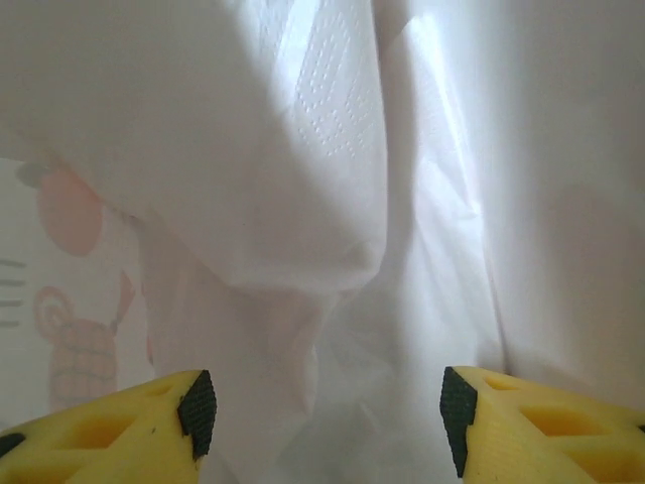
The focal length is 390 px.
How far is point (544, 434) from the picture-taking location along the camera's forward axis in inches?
2.69

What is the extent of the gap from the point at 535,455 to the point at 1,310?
0.114 metres

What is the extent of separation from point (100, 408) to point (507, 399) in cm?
7.6

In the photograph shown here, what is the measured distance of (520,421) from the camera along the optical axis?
0.066 m

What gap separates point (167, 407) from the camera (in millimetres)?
72

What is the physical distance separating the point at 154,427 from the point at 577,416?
0.242ft

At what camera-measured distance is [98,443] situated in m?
0.071

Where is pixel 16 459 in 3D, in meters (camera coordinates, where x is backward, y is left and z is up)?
(-0.058, 0.046, -0.032)

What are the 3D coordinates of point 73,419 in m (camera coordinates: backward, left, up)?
(-0.069, 0.045, -0.031)

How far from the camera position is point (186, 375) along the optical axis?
0.285ft

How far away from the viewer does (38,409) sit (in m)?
0.097

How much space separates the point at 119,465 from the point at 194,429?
0.088ft

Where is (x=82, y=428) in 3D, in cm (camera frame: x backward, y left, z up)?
(-6.8, 4.3, -3.3)

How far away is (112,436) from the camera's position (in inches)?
2.77

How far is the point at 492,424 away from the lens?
2.79 inches

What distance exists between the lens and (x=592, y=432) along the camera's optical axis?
6.6 centimetres
